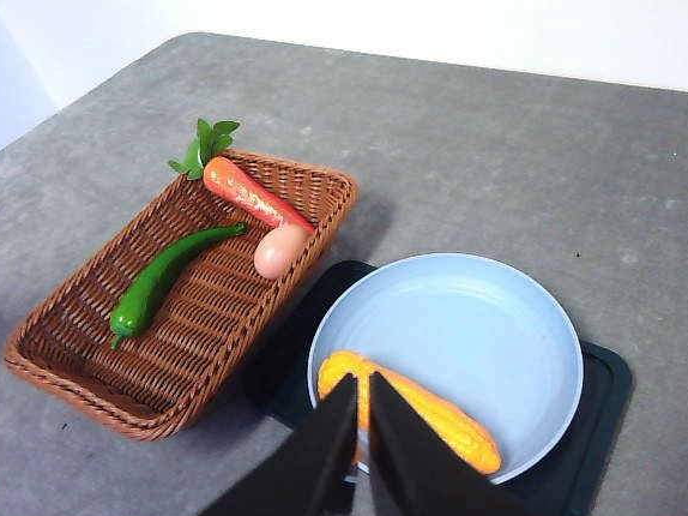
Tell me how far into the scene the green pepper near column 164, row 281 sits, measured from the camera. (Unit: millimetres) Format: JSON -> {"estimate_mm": 505}
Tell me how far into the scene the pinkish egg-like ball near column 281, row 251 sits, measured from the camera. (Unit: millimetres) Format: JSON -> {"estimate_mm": 475}
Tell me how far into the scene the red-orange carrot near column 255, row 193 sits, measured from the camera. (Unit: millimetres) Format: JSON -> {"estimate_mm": 538}
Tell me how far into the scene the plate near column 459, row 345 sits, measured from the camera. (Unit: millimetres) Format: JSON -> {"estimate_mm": 428}
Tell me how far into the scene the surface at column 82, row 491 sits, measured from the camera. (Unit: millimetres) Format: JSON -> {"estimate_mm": 410}
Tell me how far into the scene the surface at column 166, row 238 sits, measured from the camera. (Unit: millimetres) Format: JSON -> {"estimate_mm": 541}
